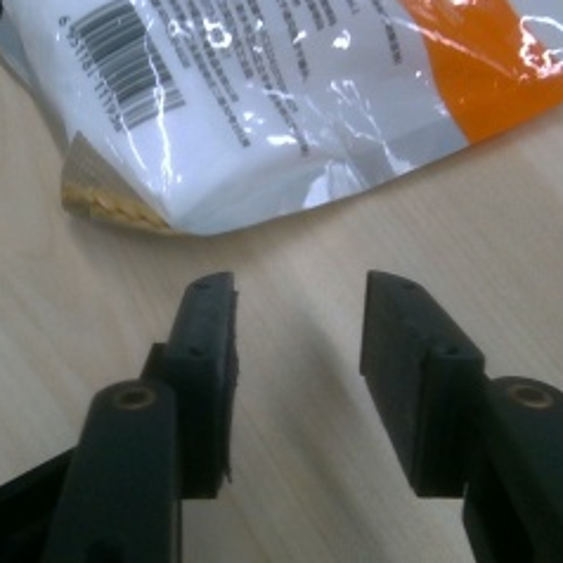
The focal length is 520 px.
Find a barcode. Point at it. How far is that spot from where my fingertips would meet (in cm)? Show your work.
Where the fingertips would meet: pixel (292, 309), depth ≈ 11.2 cm
Barcode: pixel (112, 41), depth ≈ 12.3 cm
Forward = object depth − fingertip depth = 12.3 − 11.2 = 1.1 cm
Right of the fingertips ≈ -4.2 cm
Down from the fingertips ≈ -6.4 cm
Total distance = √(forward² + right² + down²) = √(1.1² + (-4.2)² + (-6.4)²) = 7.7 cm
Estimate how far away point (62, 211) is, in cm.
13.7
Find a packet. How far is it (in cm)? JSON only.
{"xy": [244, 107], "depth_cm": 12.6}
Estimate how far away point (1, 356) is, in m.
0.12
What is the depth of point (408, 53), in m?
0.14
